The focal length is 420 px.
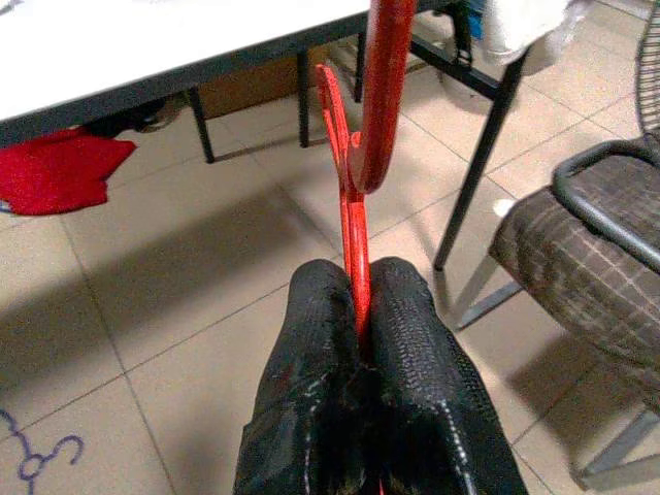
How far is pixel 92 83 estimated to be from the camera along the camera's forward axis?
237mm

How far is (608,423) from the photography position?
2.707ft

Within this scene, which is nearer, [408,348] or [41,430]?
[408,348]

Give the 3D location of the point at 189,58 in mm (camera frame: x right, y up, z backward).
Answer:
(-89, 118, -256)

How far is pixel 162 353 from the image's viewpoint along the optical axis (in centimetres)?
88.2

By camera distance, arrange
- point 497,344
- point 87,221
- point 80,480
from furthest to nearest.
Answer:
point 87,221 > point 497,344 > point 80,480

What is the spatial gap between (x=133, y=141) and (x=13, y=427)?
820 mm

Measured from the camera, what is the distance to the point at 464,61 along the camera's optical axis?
0.69m

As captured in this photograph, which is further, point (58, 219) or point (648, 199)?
point (58, 219)

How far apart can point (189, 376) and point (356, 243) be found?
2.835ft

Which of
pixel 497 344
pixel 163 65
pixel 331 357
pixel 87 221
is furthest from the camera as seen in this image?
pixel 87 221

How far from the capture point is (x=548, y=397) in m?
0.85

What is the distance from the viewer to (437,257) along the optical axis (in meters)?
1.01

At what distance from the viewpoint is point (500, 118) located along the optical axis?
2.270 ft

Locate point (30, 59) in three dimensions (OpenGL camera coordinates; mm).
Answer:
(-187, 117, -254)

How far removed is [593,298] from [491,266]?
0.18 m

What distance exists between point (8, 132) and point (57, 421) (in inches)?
31.36

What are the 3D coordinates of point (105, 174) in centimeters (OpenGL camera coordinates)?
(-64.5, 20.7, -117.2)

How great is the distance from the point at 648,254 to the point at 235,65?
0.56 m

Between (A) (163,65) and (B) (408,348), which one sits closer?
(B) (408,348)

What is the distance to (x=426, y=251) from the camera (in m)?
1.08

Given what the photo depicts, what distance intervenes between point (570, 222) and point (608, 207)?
0.08m

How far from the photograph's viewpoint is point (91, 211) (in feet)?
3.59
